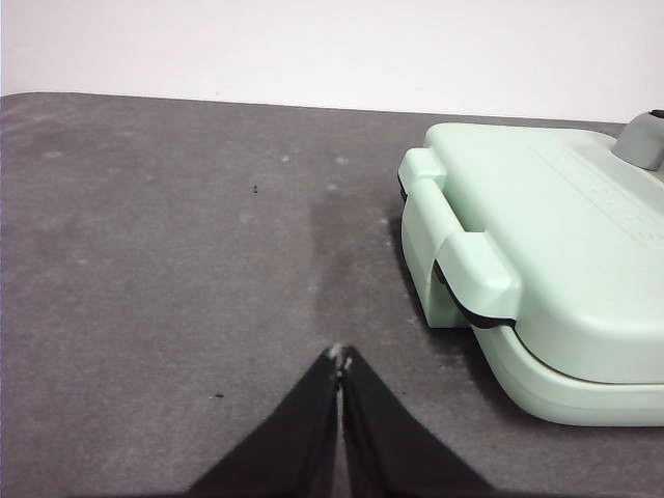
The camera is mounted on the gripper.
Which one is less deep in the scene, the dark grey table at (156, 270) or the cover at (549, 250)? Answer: the cover
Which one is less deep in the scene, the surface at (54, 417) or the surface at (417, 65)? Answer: the surface at (54, 417)
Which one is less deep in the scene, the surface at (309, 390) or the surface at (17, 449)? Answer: the surface at (309, 390)
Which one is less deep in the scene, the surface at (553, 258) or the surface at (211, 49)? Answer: the surface at (553, 258)
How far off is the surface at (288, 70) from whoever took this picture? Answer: 0.647 m
